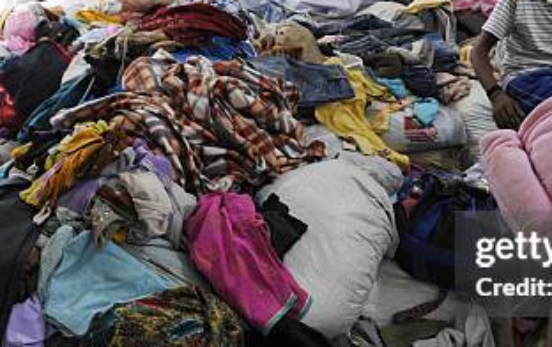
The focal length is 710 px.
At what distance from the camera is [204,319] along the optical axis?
156 cm

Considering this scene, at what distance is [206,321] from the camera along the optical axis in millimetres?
1561

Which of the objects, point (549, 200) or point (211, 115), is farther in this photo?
point (211, 115)

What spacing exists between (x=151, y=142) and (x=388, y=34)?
1778 millimetres

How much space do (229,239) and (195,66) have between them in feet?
2.60

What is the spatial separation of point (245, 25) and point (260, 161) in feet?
3.72

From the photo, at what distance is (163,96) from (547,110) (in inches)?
44.9

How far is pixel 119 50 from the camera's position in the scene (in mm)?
2722

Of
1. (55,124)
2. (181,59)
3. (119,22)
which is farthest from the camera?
(119,22)

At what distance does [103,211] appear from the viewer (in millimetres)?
1699

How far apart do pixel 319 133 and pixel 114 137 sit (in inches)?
32.6

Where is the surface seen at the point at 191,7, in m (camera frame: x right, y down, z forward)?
(-0.34, -0.69, 3.00)

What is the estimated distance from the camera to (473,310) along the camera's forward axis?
1956 mm

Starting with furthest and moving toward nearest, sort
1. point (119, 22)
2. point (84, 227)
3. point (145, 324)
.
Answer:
1. point (119, 22)
2. point (84, 227)
3. point (145, 324)

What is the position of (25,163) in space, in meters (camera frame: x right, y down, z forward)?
(-0.68, -0.03, 2.06)

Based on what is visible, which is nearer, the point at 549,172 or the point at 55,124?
the point at 549,172

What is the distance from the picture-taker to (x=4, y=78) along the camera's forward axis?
2958mm

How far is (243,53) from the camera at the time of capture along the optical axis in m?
2.92

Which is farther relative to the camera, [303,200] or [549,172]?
[303,200]

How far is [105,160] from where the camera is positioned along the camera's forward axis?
1.87 m

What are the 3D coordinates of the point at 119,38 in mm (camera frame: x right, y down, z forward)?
(-593, -520, 2803)

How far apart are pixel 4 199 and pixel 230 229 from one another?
1.83 ft

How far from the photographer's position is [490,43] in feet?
8.16
